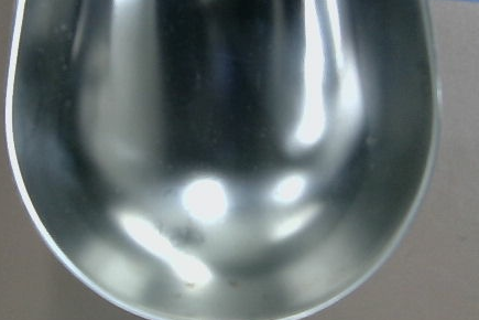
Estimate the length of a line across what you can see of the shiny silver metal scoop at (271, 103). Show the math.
Real span ~ 12.8 cm
Endpoints: (7, 103), (436, 103)
Span in the image = 436 - 7 = 429 px
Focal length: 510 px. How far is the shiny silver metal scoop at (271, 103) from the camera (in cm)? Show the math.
Distance = focal length * real span / span in the image = 510 * 12.8 / 429 = 15.2 cm
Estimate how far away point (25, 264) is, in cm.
28.6
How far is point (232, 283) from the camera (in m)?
0.137
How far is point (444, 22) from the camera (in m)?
0.281
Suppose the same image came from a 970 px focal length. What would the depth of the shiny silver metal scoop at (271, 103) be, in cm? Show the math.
Distance = focal length * real span / span in the image = 970 * 12.8 / 429 = 28.9 cm
